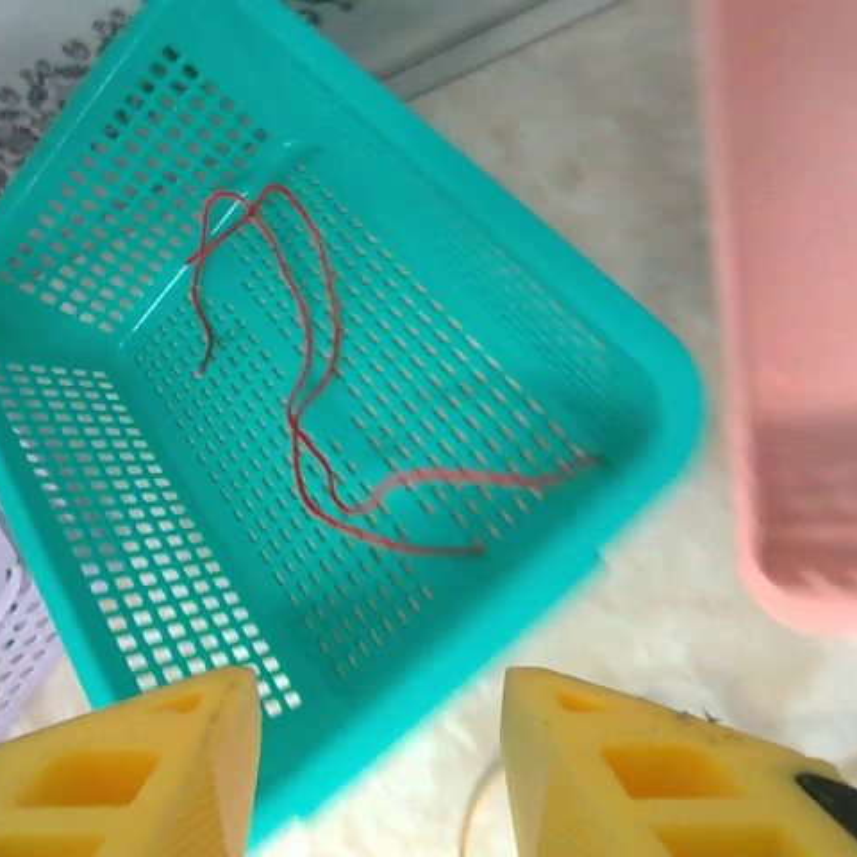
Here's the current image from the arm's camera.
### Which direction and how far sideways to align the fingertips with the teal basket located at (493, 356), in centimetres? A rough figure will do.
6 centimetres right

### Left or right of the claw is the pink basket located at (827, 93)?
Right

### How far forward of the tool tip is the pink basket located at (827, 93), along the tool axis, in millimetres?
258 millimetres

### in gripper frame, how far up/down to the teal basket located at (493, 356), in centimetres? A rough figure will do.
4 centimetres down

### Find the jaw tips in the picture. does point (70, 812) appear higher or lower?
Lower

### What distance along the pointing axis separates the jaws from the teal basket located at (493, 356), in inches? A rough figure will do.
10 inches

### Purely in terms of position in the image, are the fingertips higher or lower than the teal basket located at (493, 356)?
Lower

